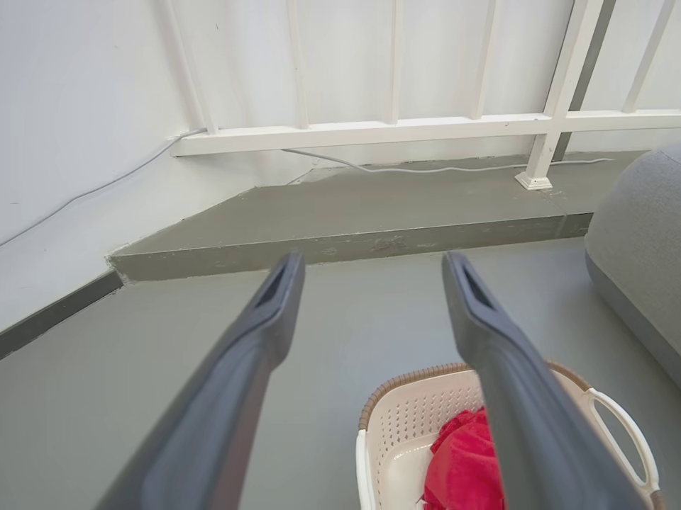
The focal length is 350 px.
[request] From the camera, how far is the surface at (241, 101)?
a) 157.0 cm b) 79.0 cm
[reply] b)
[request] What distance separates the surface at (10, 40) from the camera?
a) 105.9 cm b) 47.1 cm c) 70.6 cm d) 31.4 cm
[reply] b)
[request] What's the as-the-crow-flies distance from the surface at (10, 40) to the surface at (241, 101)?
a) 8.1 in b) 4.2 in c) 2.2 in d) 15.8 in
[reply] d)
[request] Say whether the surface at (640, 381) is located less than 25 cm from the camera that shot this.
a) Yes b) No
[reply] b)
